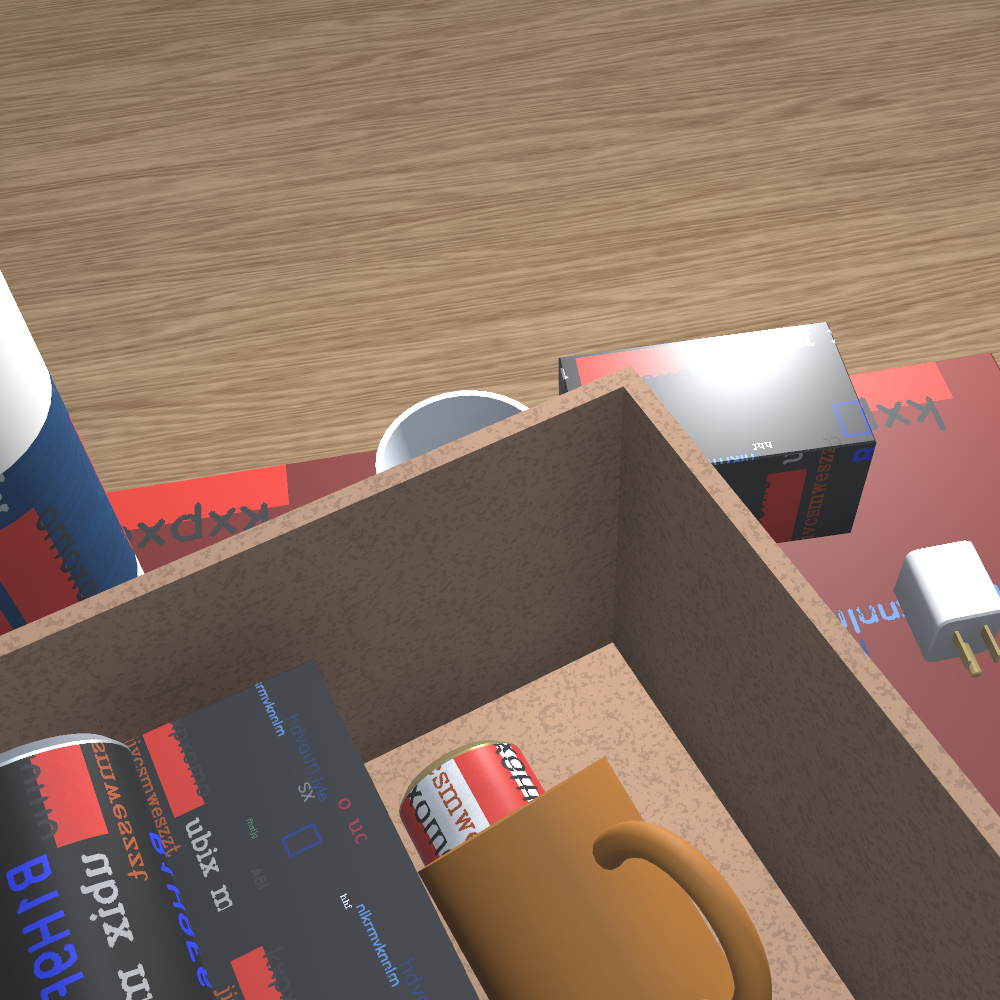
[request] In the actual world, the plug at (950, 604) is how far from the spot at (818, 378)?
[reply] About 113 mm, straight-line.
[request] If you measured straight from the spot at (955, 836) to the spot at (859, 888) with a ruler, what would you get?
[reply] It's about 85 mm.
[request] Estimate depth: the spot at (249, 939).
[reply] The camera is 370 mm from the spot at (249, 939).
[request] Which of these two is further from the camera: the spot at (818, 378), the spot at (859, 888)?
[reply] The more distant is the spot at (818, 378).
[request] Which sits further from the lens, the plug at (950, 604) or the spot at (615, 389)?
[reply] That's the plug at (950, 604).
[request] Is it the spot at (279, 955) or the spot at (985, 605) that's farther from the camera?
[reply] The spot at (985, 605) is deeper.
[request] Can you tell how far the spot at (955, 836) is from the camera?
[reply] 352 mm or so.
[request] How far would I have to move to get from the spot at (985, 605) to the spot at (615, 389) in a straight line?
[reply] About 206 mm, straight-line.
